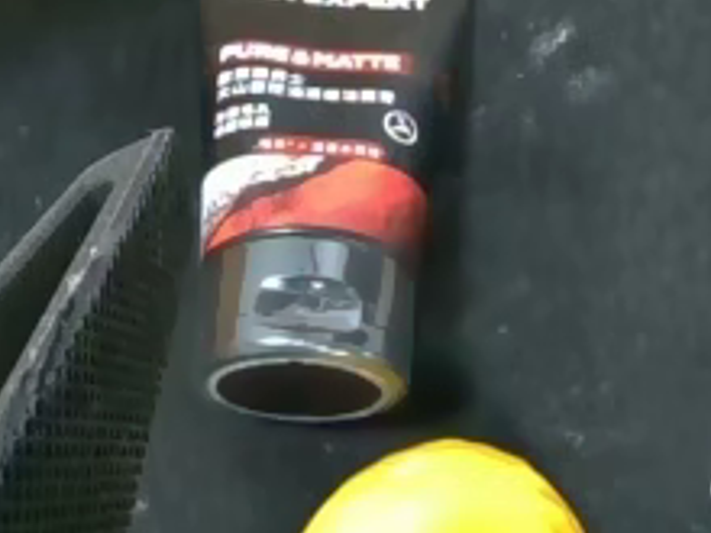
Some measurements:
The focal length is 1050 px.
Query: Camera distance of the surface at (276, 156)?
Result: 23.9 cm
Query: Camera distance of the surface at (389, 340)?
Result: 22.6 cm
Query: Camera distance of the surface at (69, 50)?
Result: 28.2 cm
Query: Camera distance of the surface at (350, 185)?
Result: 23.6 cm
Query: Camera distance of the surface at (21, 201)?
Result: 27.3 cm
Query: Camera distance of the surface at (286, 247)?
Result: 22.7 cm
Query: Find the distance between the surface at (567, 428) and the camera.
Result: 26.5 cm
